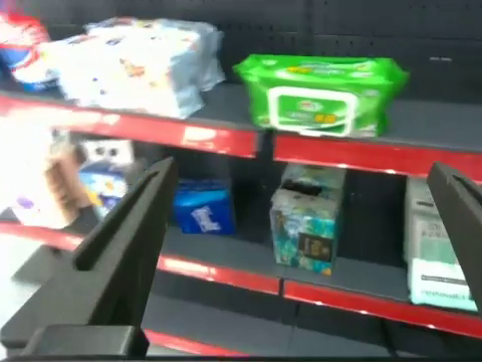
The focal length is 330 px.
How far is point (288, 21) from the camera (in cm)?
68.9
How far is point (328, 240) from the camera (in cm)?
67.4
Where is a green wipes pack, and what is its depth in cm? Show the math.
Location: (318, 93)
Edges: (248, 94), (393, 98)
Size in the image = √((393 - 248)² + (98 - 94)²) = 145 px
Physical size ≈ 19.3 cm
Depth = focal length · physical size / size in the image = 330 · 19.3 / 145 = 43.9 cm
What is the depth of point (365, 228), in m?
0.87
